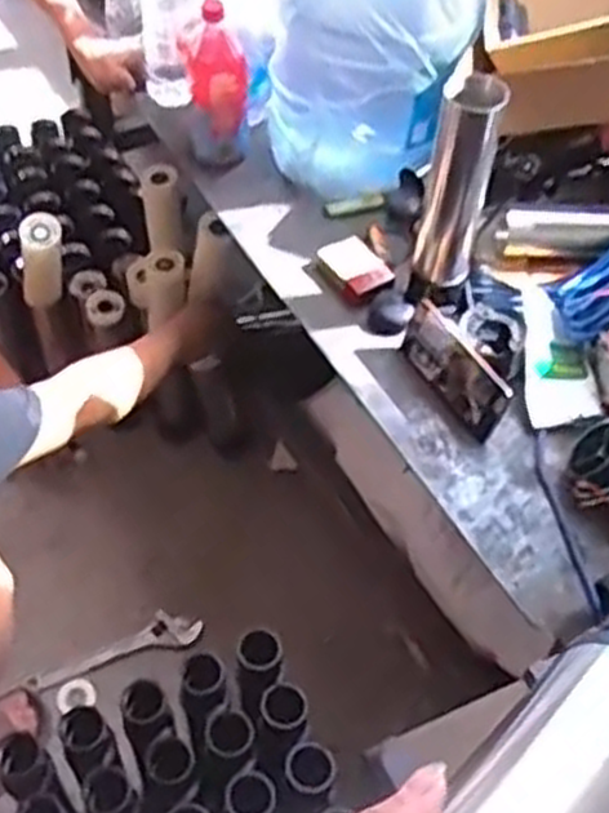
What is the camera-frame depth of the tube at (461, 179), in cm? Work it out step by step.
Edges: (482, 73), (432, 286)
Real size across the view ~ 24.0 cm
Apparent size = sqrt((482 - 432)**2 + (286 - 73)**2) = 219 px
Focal length ~ 980 px
Depth = focal length * real size / apparent size = 980 * 24.0 / 219 = 107.4 cm
